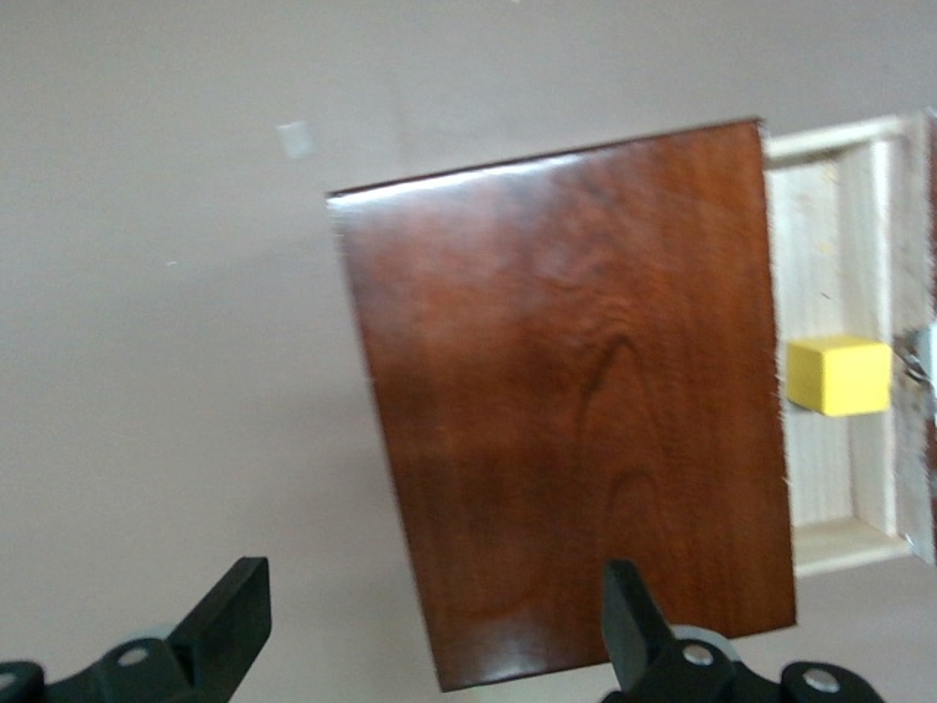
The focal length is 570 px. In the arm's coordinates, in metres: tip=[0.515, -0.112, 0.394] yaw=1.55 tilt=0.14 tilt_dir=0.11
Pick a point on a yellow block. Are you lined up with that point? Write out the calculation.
Yellow block: at (838, 374)
Spot straight below the gripper: (450, 390)
Offset right in the image: about 0.277 m
Offset up in the image: about -0.009 m (measured in the arm's xy plane; from this camera angle, the point appears above the landing spot)
Image right, in the arm's axes = (cos(yaw), sin(yaw)) = (cos(1.55), sin(1.55)) = (0.021, 1.000)
Image up, in the arm's axes = (-sin(yaw), cos(yaw)) = (-1.000, 0.021)
Move = offset right * image right + offset up * image up = 0.277 * (0.021, 1.000) + (-0.009) * (-1.000, 0.021) = (0.015, 0.277) m
New position = tip + move = (0.515, -0.112) + (0.015, 0.277) = (0.530, 0.165) m
Length of the move = sqrt(0.015^2 + 0.277^2) = 0.277 m
Lined up (within 0.02 m)? 0.277 >= 0.02, so no
